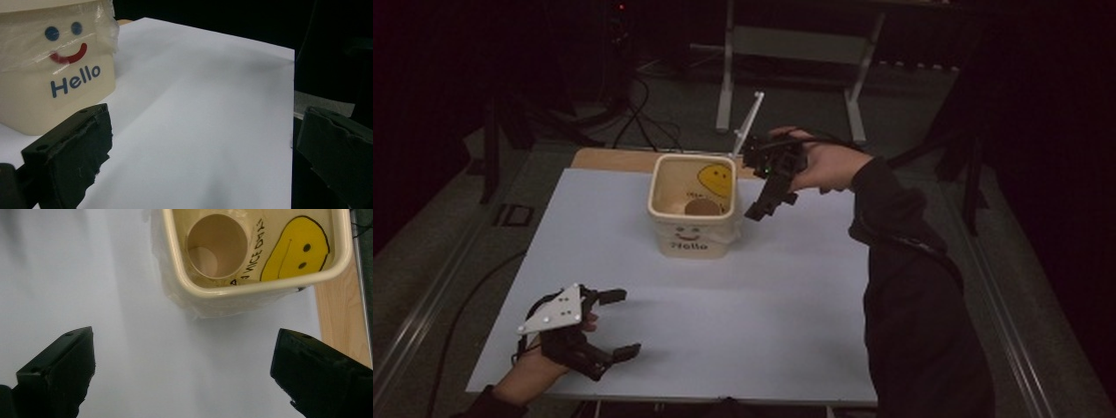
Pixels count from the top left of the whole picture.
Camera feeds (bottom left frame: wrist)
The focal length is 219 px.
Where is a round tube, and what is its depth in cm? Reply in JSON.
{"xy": [217, 247], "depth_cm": 30.1}
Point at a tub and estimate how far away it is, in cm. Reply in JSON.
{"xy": [209, 293], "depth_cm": 17.8}
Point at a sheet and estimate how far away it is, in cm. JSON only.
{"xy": [169, 374], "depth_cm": 32.6}
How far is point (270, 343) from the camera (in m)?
0.336
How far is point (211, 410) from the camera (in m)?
0.331
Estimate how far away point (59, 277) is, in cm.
31.3
